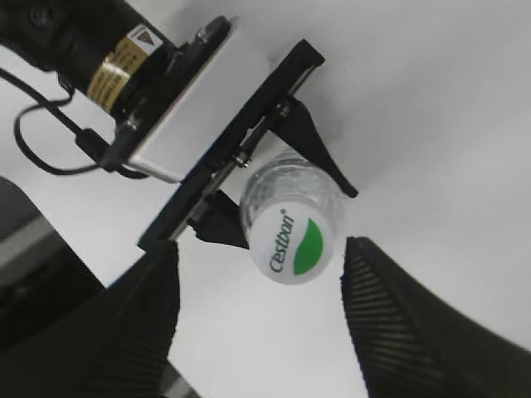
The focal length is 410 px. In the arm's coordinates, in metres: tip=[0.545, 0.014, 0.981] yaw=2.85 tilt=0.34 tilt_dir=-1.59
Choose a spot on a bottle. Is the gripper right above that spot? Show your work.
Bottle: pixel (292, 201)
Where the gripper would land: (269, 246)
Gap right in the image ≈ 0.008 m
Gap up in the image ≈ 0.016 m
Image right, in the arm's axes = (cos(yaw), sin(yaw)) = (cos(2.85), sin(2.85)) = (-0.958, 0.287)
Image up, in the arm's axes = (-sin(yaw), cos(yaw)) = (-0.287, -0.958)
Move = gap right × image right + gap up × image up = 0.008 × (-0.958, 0.287) + 0.016 × (-0.287, -0.958) = (-0.012, -0.013) m
Target = tip + move = (0.545, 0.014) + (-0.012, -0.013) = (0.533, 0.001) m
Distance to move = √((-0.012)² + (-0.013)²) = 0.018 m
Lined up (within 0.02 m)? 0.018 < 0.02, so yes
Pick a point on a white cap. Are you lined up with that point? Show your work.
White cap: pixel (290, 235)
Where the gripper would land: (269, 246)
Gap right in the image ≈ 0.007 m
Gap up in the image ≈ 0.004 m
Image right, in the arm's axes = (cos(yaw), sin(yaw)) = (cos(2.85), sin(2.85)) = (-0.958, 0.287)
Image up, in the arm's axes = (-sin(yaw), cos(yaw)) = (-0.287, -0.958)
Move = gap right × image right + gap up × image up = 0.007 × (-0.958, 0.287) + 0.004 × (-0.287, -0.958) = (-0.008, -0.002) m
Target = tip + move = (0.545, 0.014) + (-0.008, -0.002) = (0.537, 0.012) m
Distance to move = √((-0.008)² + (-0.002)²) = 0.008 m
Lined up (within 0.02 m)? 0.008 < 0.02, so yes
